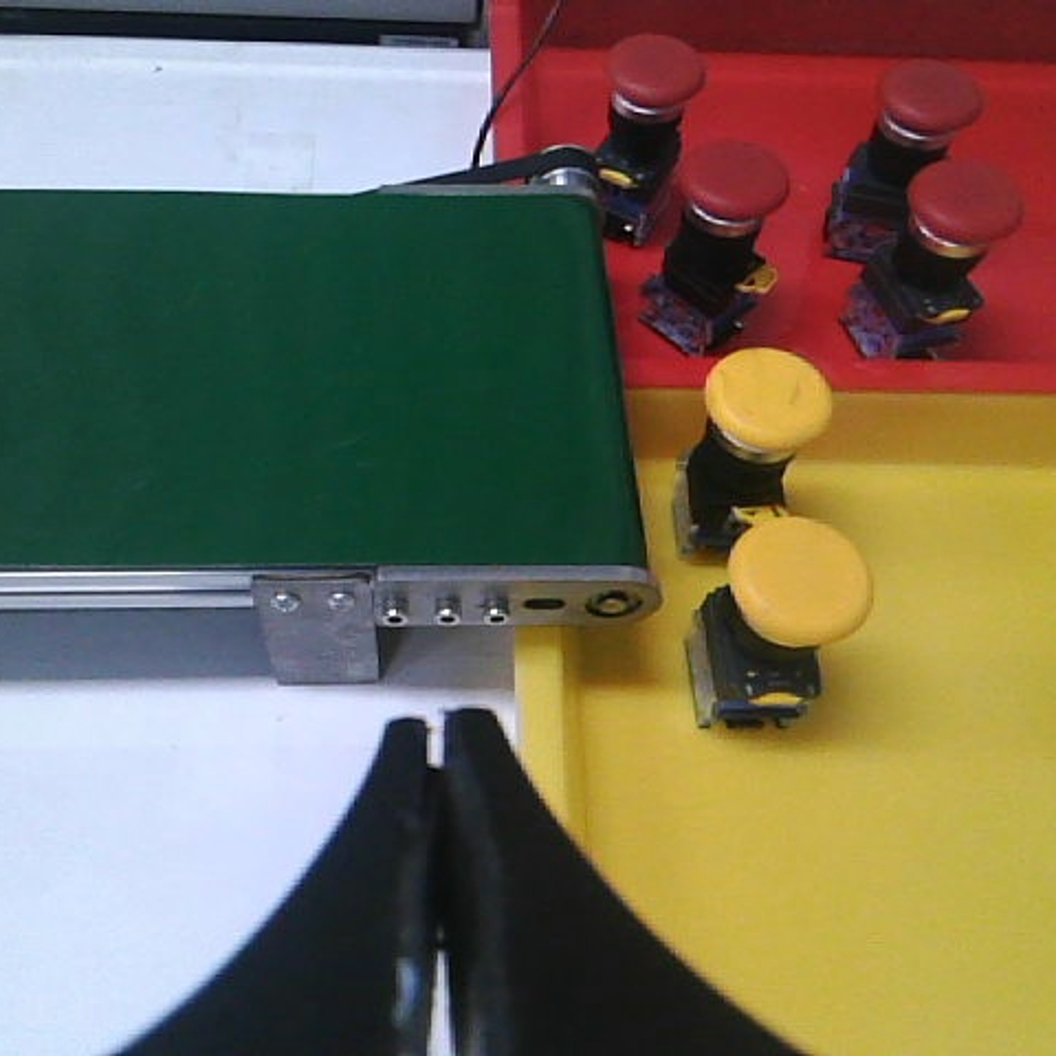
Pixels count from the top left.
Q1. the yellow button located at (799, 577), width
A1. 36 mm.

Q2. Tell me how far into the scene the yellow button located at (799, 577) sits, measured from the camera.
A2. 288 mm.

Q3. Along the viewing direction, how far away is the red button located at (656, 71)?
A3. 407 mm.

